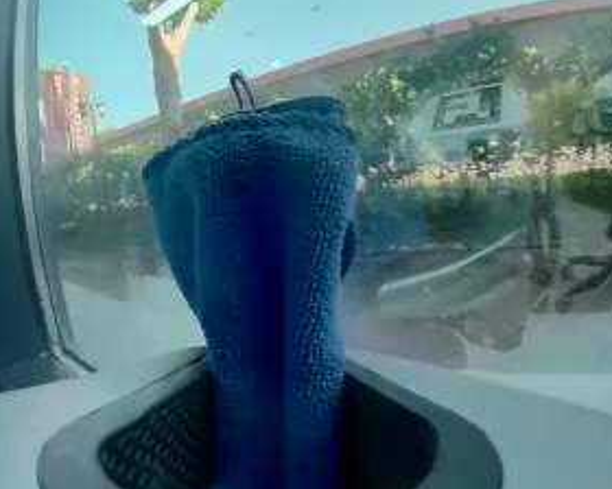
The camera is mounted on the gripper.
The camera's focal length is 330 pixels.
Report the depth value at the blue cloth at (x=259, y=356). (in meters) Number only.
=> 0.083
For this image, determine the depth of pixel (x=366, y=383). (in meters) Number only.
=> 0.078
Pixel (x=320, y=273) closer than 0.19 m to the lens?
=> yes
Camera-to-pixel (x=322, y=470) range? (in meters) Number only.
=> 0.088
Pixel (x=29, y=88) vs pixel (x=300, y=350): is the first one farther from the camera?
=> yes
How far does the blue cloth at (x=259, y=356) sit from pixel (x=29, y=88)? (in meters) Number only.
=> 0.406
